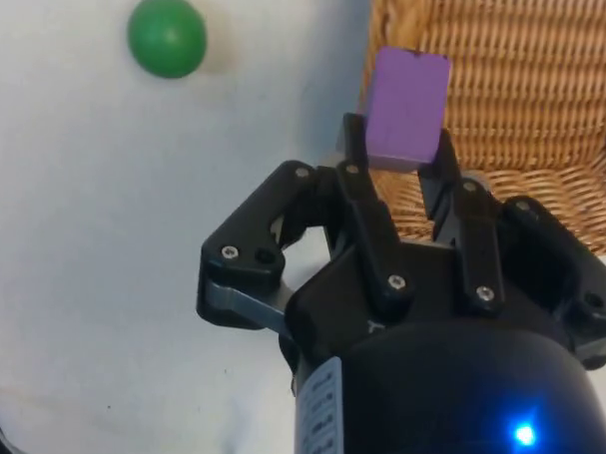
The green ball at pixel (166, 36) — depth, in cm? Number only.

32.7

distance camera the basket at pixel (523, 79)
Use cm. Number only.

35.9

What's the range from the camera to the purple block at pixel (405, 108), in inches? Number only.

8.3

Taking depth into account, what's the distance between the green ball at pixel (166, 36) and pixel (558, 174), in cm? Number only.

25.7

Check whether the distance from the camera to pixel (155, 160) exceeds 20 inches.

nope

